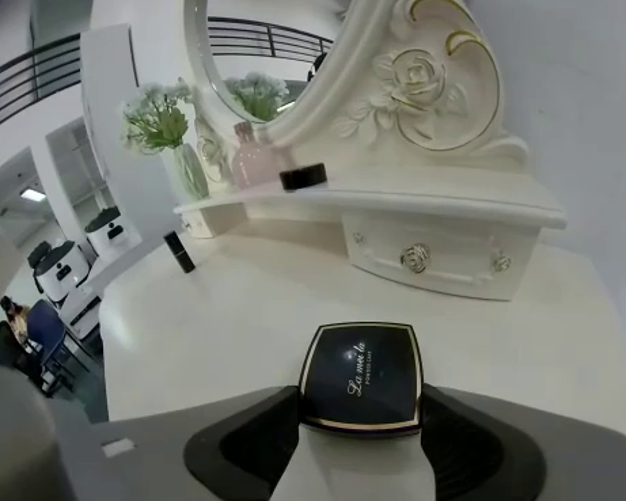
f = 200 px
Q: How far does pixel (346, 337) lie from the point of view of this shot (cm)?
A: 10.5 centimeters
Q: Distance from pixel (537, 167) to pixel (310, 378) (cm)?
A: 30.7 centimeters
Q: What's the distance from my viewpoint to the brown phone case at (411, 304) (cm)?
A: I don't see the brown phone case anywhere in the frame.
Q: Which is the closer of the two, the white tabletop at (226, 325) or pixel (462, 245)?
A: pixel (462, 245)
